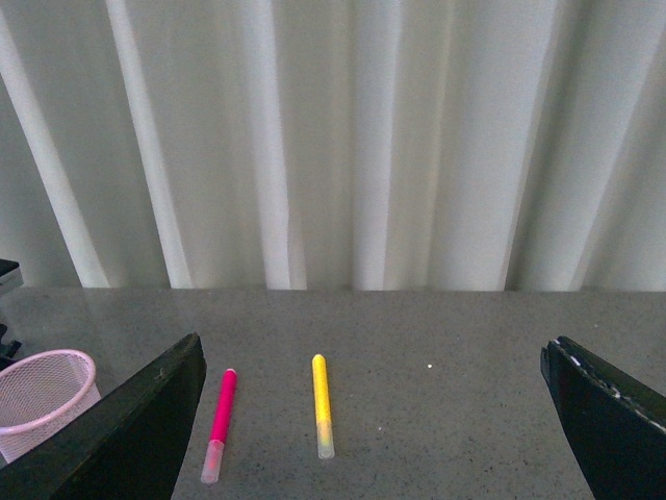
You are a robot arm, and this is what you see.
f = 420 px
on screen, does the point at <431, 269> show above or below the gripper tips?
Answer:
Above.
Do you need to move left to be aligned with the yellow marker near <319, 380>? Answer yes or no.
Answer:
Yes.
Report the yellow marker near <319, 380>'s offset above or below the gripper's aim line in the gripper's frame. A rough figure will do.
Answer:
28 cm down.
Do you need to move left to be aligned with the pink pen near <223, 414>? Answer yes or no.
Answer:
Yes.
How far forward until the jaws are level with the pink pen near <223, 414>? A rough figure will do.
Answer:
21 cm.
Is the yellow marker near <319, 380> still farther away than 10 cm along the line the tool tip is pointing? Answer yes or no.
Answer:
Yes.
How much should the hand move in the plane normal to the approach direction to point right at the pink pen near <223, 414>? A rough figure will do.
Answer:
12 cm left, 29 cm down.
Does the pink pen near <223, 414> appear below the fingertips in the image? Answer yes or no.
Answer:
Yes.
